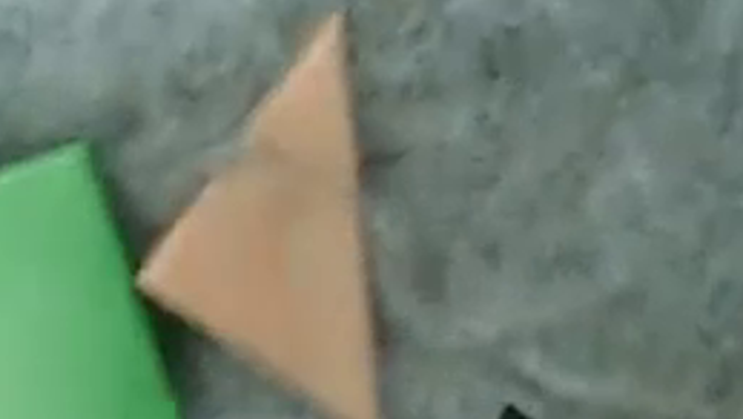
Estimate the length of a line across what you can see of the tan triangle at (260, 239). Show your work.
Actual size ≈ 2.5 cm
Opposite edges: (150, 249), (361, 230)
Apparent size = sqrt((361 - 150)^2 + (249 - 230)^2) = 212 px
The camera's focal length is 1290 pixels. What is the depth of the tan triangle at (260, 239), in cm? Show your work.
Depth = focal length * actual size / apparent size = 1290 * 2.5 / 212 = 15.2 cm
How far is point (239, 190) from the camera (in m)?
0.146
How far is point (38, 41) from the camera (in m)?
0.143
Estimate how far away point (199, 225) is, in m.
0.145
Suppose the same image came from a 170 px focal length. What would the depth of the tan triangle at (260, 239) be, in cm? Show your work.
Depth = focal length * actual size / apparent size = 170 * 2.5 / 212 = 2.0 cm
